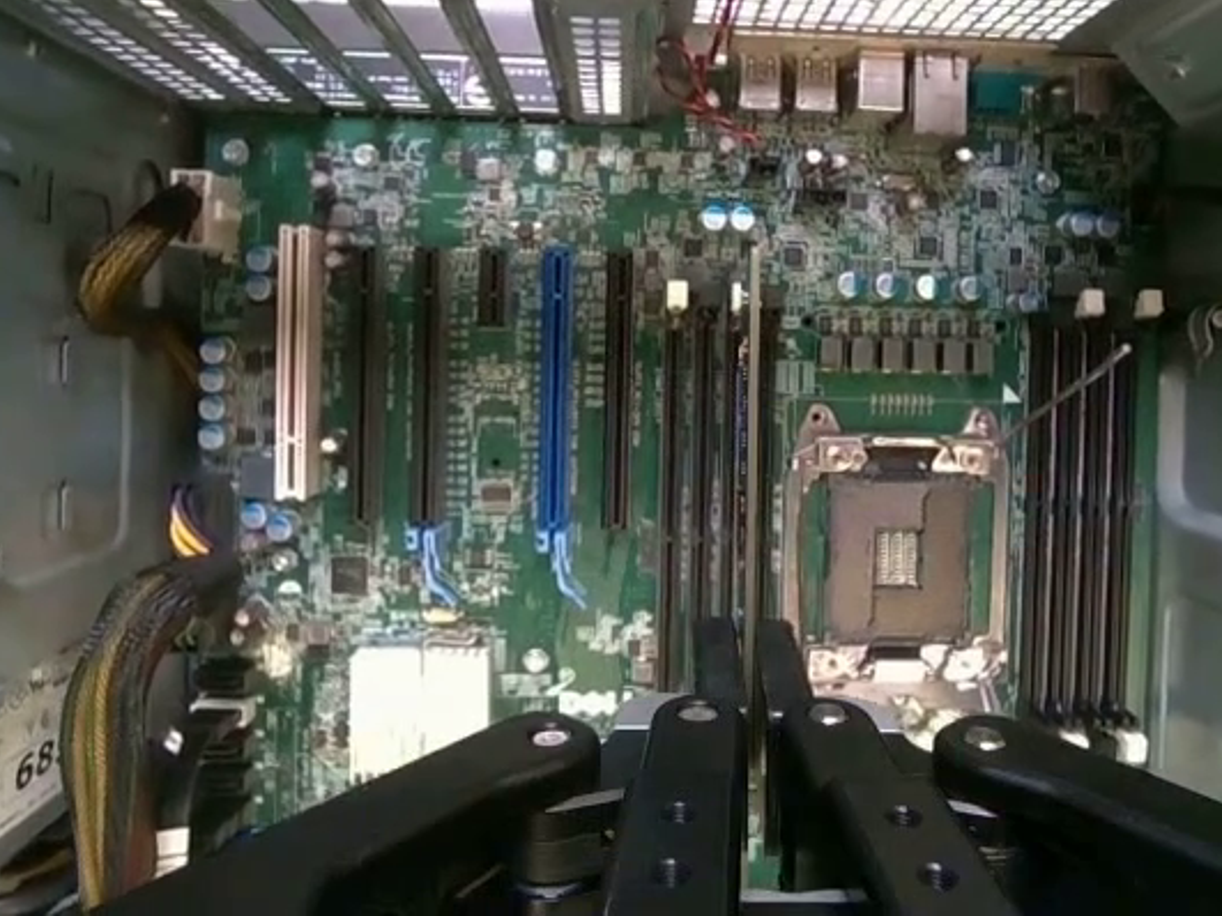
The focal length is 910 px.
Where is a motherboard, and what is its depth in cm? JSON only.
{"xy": [560, 397], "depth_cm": 29.2}
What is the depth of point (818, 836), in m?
0.09
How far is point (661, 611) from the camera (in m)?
0.30
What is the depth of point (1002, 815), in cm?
9.6
